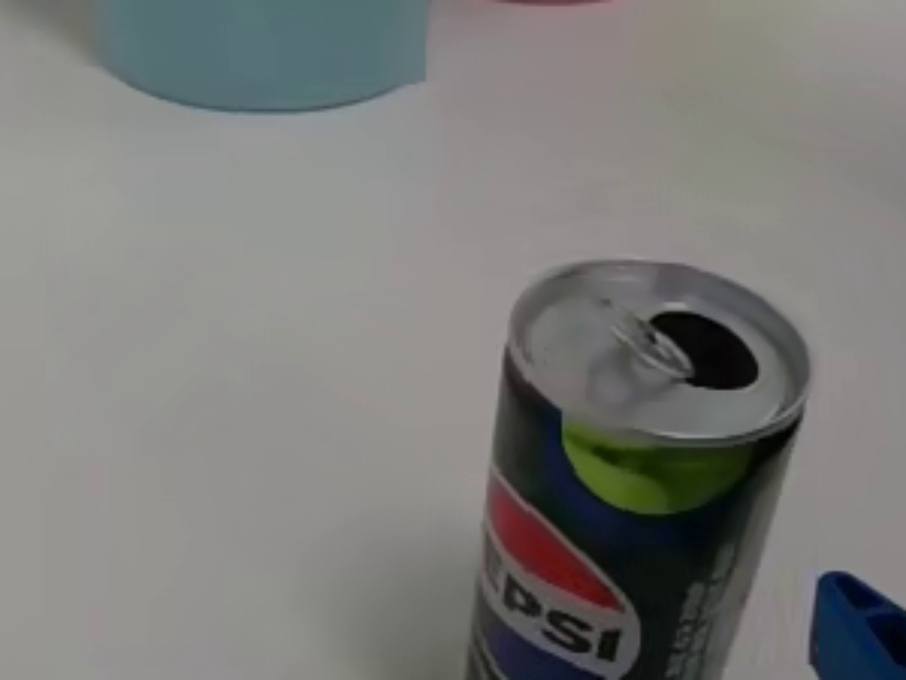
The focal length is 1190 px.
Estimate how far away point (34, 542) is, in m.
0.29
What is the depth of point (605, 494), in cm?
19.4
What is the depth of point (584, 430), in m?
0.19
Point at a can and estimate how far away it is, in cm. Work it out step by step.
Position in the image: (638, 469)
Endpoints: (486, 516), (758, 557)
Size in pixels = sqrt((758 - 486)^2 + (557 - 516)^2) = 275 px
Real size: about 4.8 cm
Distance from the camera = focal length * real size / size in pixels = 1190 * 4.8 / 275 = 20.8 cm
